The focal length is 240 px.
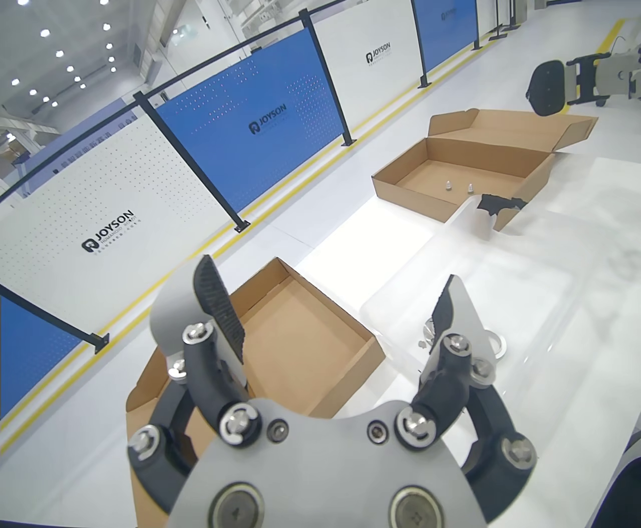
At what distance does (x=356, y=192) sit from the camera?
1.79 meters

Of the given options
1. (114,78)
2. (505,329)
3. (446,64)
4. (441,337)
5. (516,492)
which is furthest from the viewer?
(446,64)

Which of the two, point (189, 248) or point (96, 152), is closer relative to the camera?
point (96, 152)

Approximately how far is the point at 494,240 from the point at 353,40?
278.1cm

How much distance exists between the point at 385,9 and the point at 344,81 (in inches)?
35.06

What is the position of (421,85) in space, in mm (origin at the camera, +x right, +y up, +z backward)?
(1246, 2215, -2833)

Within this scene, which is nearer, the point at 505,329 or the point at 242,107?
the point at 505,329

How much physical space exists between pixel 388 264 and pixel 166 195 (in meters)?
1.87

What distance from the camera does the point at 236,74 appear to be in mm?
1719

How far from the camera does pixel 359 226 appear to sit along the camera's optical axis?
0.62 metres

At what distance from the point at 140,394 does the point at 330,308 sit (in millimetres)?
456

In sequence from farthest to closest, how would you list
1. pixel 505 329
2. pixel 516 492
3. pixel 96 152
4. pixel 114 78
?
pixel 114 78 > pixel 96 152 > pixel 505 329 > pixel 516 492

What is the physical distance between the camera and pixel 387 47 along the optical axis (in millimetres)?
2434

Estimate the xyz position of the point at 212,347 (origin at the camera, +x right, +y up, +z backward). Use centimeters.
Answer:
(-3.6, -2.8, -8.0)

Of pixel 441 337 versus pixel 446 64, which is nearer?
pixel 441 337

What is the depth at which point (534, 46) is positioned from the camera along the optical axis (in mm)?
2306

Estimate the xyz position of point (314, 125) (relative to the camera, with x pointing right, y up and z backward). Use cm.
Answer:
(-5.1, 132.5, -224.3)

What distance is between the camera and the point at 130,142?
1.51 m

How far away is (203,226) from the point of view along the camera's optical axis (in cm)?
201.5

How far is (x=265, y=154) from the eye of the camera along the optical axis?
208.7 centimetres

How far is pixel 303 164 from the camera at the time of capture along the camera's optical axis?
240.0 centimetres

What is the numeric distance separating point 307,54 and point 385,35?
1090 mm

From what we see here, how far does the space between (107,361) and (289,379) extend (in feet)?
6.67
